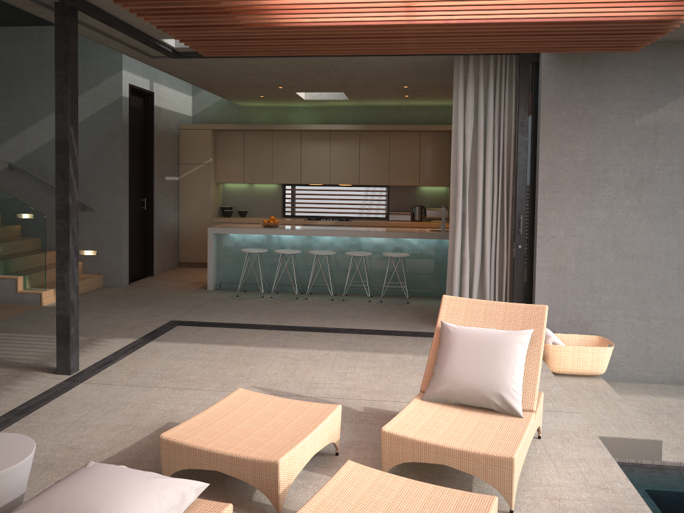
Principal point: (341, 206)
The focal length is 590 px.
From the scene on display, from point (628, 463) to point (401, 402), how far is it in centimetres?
159

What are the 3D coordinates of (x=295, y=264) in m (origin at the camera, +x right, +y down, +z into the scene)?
(-0.67, 0.83, 8.46)

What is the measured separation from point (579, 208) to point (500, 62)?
5.65 feet

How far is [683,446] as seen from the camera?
4.33m

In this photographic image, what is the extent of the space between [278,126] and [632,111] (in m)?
6.12

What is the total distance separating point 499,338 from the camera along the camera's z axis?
364cm

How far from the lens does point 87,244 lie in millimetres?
8664

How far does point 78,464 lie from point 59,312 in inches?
67.9

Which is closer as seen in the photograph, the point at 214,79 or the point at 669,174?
the point at 669,174

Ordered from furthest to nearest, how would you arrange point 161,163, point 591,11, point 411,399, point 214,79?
point 161,163 → point 214,79 → point 411,399 → point 591,11

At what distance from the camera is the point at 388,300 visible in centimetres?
794

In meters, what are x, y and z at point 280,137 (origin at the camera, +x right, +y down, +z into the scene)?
(-1.10, -1.23, 10.54)

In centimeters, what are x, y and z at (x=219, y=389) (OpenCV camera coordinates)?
(-94, 140, 451)

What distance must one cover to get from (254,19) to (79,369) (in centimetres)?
316

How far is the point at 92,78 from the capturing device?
28.1 feet

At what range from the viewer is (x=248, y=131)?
1061 centimetres

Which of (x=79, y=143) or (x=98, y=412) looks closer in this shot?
(x=98, y=412)

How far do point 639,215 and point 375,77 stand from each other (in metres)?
3.65

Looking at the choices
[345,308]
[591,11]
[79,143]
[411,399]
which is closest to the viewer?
[591,11]

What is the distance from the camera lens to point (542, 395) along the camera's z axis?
3.69m

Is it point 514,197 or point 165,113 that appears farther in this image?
point 165,113

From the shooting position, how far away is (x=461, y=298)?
4035 mm

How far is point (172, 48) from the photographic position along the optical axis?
20.2 feet
